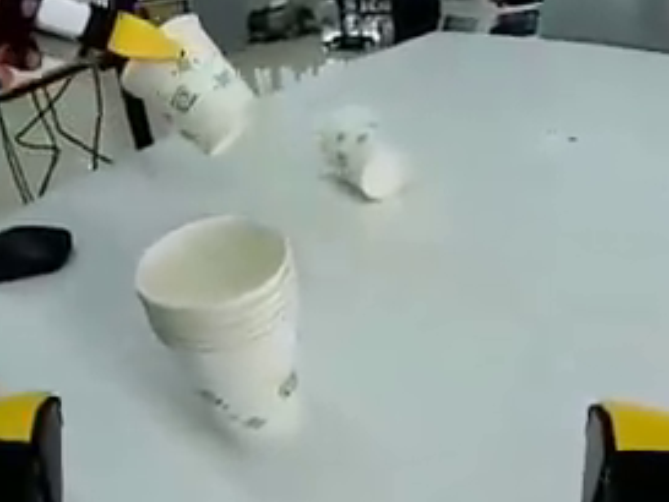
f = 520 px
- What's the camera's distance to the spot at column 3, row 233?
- Somewhere near 44.0 centimetres.
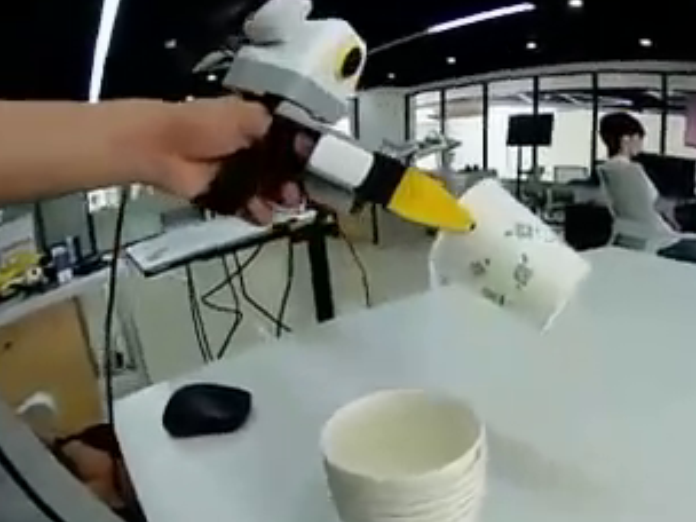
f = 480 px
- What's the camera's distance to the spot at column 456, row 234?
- Somewhere near 27.9 centimetres.
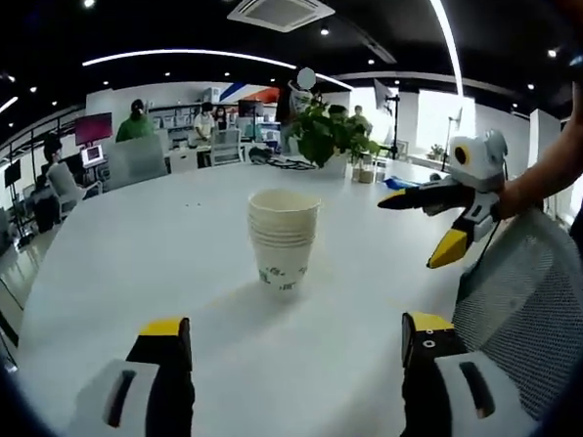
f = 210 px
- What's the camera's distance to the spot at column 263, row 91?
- Somewhere near 551.2 centimetres.
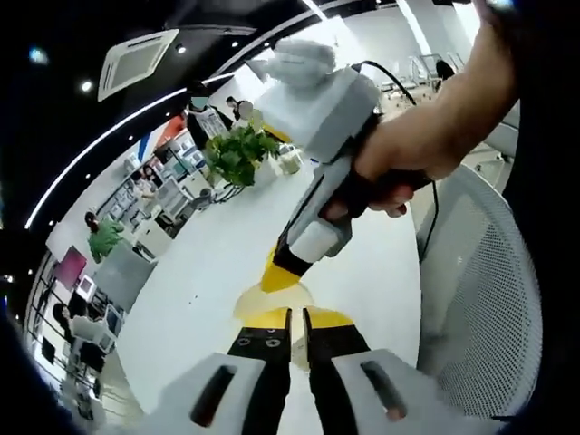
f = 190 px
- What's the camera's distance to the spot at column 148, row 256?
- Somewhere near 204.5 centimetres.
